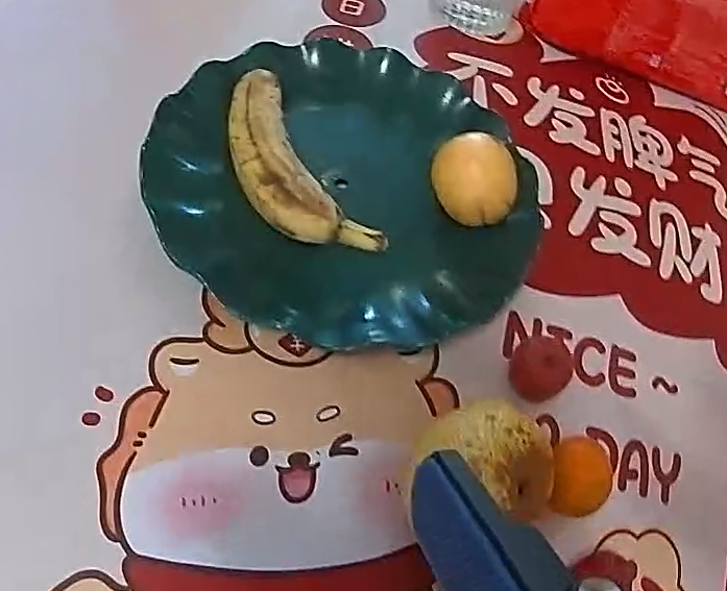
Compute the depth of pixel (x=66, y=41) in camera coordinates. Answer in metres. Approximately 0.436 metres.
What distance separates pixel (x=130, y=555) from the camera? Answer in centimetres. Its depth is about 25.7 centimetres.
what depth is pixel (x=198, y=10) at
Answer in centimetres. It's 48.0 centimetres away.
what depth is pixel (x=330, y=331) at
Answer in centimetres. 31.3 centimetres or so.
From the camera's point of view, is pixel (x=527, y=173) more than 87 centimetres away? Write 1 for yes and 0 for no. 0
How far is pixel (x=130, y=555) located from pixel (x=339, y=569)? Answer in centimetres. approx 9.5 centimetres
